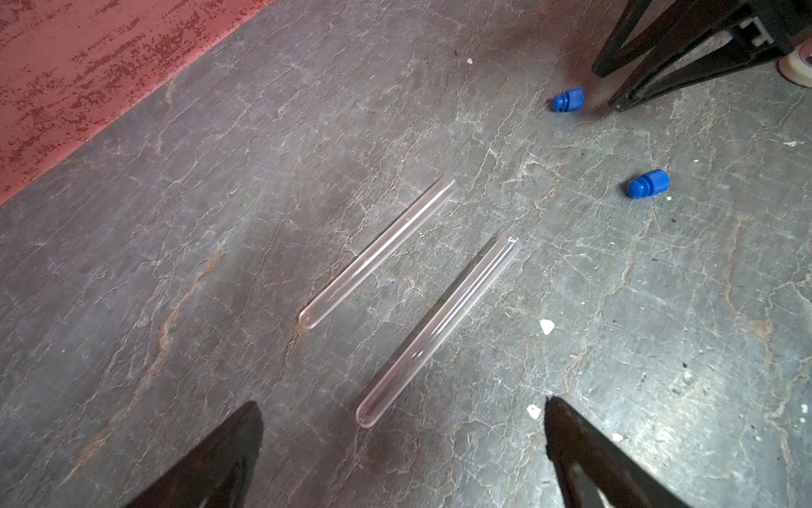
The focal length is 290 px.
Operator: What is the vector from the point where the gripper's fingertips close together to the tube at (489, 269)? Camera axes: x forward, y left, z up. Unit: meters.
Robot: 0.108, -0.060, 0.039
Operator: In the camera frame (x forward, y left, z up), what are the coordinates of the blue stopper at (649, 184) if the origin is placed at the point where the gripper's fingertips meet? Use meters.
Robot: 0.101, -0.169, 0.094
